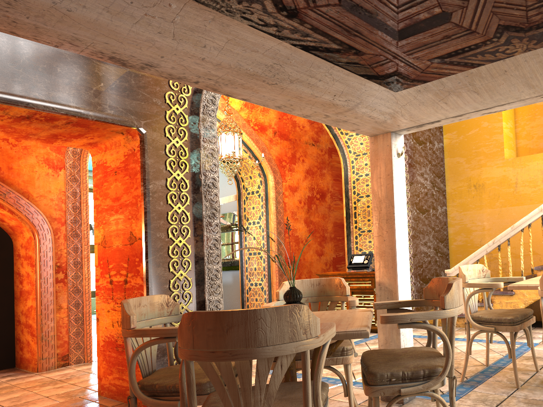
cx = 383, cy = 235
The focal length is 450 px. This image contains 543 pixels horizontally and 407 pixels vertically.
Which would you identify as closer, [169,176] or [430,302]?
[430,302]

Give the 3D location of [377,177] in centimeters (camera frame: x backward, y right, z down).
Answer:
(-421, -4, -54)

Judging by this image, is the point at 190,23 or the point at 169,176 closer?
the point at 190,23

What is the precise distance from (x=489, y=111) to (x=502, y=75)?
620 millimetres

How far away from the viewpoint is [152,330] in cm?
268

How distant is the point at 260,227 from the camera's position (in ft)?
32.8

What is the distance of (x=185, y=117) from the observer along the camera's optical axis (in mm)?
4777

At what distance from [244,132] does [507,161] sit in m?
5.35

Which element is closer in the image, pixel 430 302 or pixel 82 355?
pixel 430 302

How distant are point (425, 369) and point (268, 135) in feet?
27.0

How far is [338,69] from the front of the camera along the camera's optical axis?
289 cm

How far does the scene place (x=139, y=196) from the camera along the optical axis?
14.5 feet

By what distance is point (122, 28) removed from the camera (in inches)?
80.8

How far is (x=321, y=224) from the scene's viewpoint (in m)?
11.1

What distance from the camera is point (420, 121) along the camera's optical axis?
3824 mm

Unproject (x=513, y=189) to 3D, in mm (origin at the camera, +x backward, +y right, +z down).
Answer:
(-8789, 2576, -903)

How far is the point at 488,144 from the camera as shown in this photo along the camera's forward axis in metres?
9.09

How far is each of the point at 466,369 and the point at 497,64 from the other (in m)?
2.99

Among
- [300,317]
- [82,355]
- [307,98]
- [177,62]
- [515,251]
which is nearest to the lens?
[300,317]

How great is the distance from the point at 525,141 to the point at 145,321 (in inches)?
322

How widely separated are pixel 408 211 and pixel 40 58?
5768mm

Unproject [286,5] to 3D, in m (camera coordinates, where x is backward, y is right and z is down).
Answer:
(-2.11, -0.46, -1.08)

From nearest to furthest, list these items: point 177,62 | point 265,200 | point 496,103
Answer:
point 177,62
point 496,103
point 265,200
